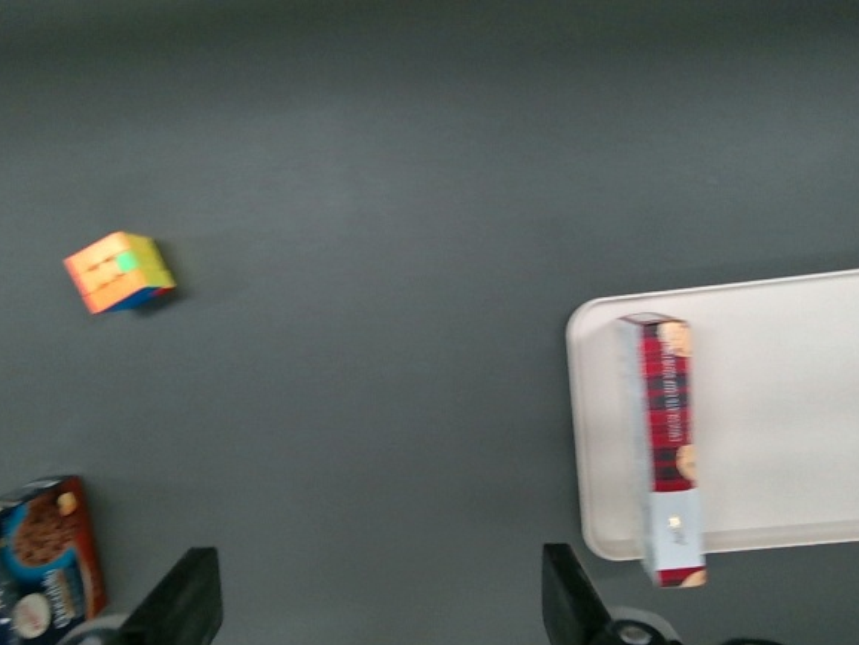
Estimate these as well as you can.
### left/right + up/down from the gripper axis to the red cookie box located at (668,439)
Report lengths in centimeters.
Right 22.1 centimeters / down 6.2 centimeters.

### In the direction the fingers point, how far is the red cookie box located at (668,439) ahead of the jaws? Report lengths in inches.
12.1 inches.

